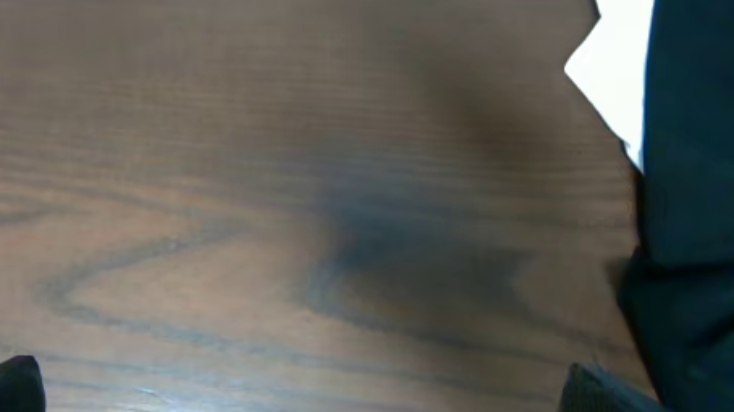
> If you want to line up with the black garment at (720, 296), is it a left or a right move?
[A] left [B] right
[B]
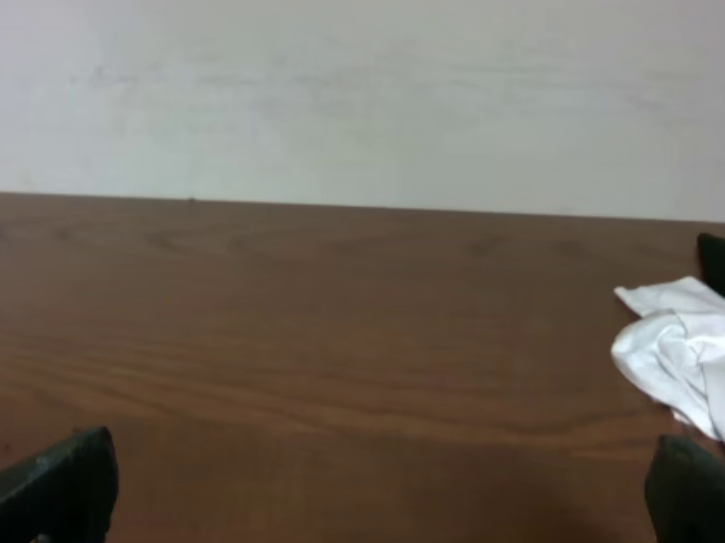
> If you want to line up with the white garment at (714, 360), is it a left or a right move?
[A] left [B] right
[B]
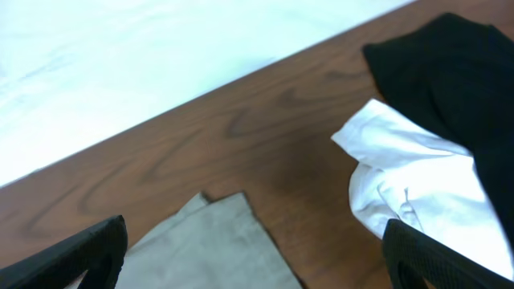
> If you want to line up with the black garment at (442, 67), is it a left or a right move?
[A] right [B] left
[A]
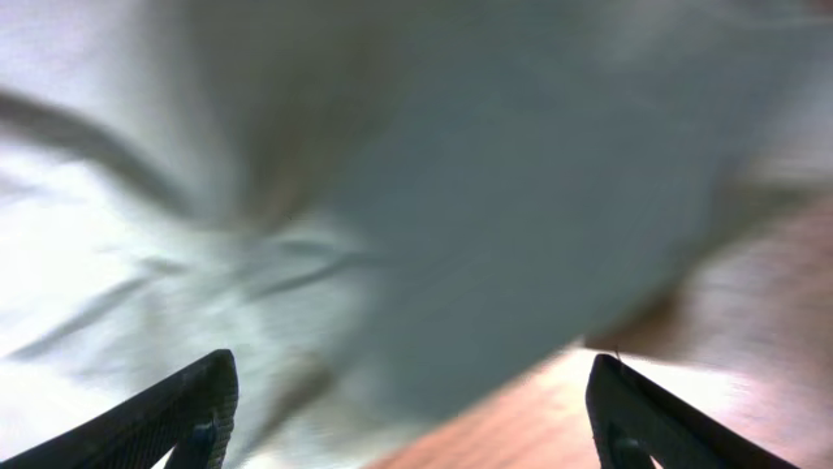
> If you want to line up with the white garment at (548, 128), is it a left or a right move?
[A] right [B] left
[A]
